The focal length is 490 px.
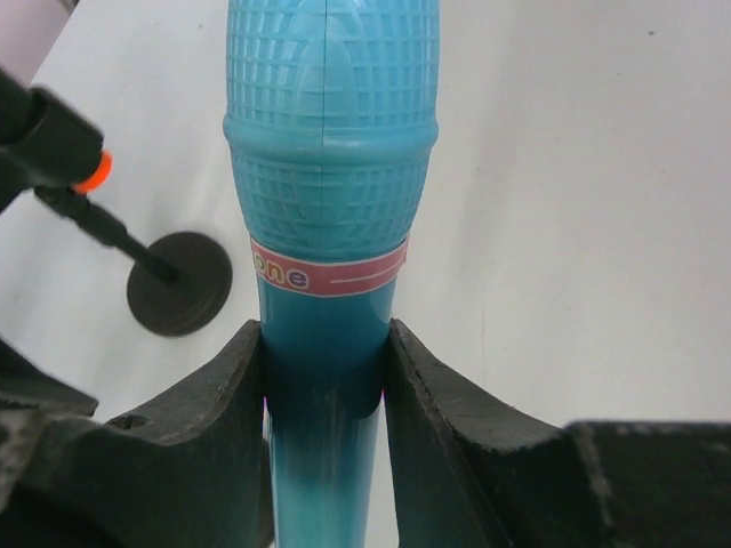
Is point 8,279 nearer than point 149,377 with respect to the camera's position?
No

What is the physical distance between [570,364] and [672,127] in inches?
9.46

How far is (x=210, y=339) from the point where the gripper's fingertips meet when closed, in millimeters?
334

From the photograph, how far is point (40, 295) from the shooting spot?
50.6 cm

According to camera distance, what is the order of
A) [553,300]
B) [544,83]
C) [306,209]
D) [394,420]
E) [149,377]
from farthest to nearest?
1. [544,83]
2. [149,377]
3. [553,300]
4. [394,420]
5. [306,209]

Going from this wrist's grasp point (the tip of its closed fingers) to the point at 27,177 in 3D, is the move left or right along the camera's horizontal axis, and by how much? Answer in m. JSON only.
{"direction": "left", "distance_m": 0.192}

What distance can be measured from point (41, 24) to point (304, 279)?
2.850 ft

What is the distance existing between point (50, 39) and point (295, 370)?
87.2 cm

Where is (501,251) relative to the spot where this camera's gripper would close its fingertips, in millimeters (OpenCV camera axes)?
(130, -37, 288)

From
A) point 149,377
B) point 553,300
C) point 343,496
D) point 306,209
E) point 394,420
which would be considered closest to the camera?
point 306,209

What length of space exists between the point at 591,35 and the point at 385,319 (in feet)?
1.688

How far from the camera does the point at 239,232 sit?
1.616ft

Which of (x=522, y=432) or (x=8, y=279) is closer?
(x=522, y=432)

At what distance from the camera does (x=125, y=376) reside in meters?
0.452

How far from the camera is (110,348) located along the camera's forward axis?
1.531 ft

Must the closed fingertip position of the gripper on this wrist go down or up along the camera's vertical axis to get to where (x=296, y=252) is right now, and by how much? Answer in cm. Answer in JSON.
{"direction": "up", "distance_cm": 2.2}

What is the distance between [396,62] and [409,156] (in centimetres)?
1.7

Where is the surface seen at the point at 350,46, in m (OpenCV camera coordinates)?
(-0.003, -0.039, 0.083)

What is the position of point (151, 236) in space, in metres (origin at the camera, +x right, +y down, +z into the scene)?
(-0.230, -0.040, 0.510)

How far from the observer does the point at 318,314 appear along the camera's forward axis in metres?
0.109

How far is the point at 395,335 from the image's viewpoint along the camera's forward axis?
0.127m

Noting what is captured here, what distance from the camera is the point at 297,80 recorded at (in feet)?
0.277

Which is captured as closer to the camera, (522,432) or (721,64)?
(522,432)

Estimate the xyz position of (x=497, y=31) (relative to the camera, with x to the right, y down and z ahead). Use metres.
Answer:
(0.141, -0.261, 0.537)

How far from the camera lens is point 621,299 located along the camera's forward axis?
404 millimetres

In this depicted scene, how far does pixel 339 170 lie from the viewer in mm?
91

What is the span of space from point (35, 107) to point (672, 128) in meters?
0.497
